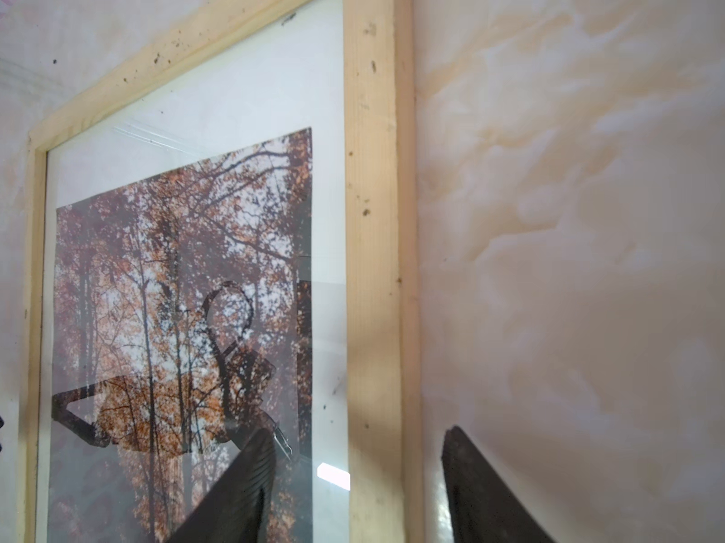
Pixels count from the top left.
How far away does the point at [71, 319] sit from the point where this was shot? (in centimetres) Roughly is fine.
~22 cm

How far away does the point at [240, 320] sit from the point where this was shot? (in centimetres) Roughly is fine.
~14 cm

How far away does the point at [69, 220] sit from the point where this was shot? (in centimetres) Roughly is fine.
~23 cm

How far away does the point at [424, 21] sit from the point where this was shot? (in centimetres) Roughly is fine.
~11 cm

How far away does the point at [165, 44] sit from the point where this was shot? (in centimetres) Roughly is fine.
~18 cm

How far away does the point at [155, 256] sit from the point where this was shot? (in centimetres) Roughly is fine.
~18 cm

